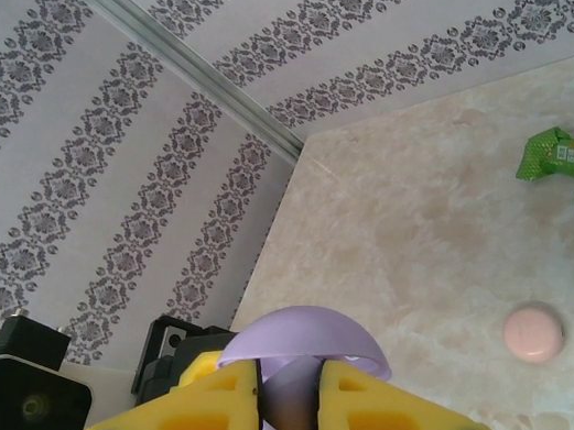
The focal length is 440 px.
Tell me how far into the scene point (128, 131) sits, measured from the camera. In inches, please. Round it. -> roughly 29 inches
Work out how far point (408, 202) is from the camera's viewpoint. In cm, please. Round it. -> roughly 60 centimeters
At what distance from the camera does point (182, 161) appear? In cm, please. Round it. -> roughly 79 centimeters
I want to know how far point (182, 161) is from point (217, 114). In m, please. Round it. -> roughly 0.12 meters
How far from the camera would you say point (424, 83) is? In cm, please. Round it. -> roughly 65 centimeters
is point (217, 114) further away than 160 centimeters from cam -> nope
